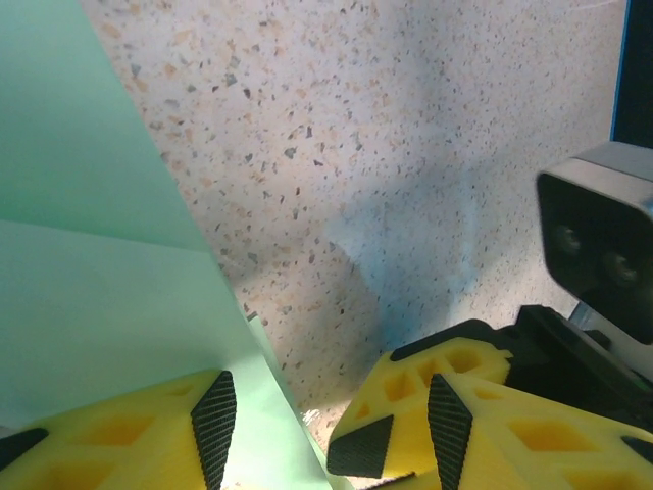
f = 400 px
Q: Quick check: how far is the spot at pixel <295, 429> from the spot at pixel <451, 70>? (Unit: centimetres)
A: I'd say 16.0 centimetres.
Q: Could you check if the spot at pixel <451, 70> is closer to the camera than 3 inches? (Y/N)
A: N
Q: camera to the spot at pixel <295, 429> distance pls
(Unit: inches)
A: Looks like 5.0 inches.
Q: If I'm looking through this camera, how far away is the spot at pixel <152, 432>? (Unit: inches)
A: Looks like 2.5 inches.
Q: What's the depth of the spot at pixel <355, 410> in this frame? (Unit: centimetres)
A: Maybe 12.8 centimetres.
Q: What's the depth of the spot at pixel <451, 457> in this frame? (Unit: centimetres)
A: The camera is 8.0 centimetres from the spot at pixel <451, 457>.
